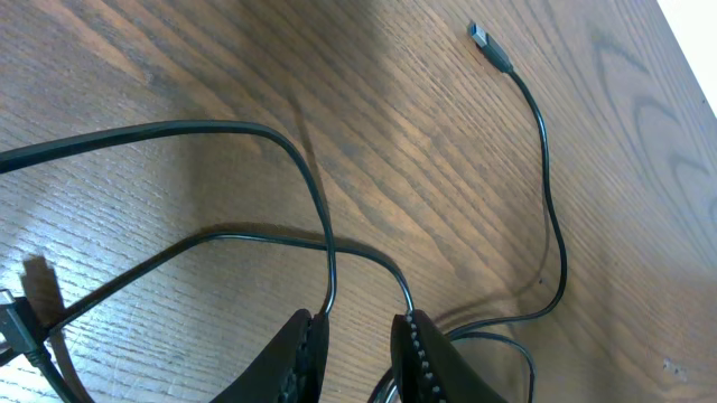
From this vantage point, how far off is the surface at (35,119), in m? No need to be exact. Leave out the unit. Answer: 0.14
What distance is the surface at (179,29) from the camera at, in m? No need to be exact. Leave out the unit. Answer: 0.17
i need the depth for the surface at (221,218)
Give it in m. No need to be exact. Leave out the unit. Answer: 0.18
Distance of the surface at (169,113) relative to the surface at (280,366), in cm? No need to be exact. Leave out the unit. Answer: 14
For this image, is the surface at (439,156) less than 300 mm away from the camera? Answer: yep
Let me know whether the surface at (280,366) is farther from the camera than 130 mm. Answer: nope
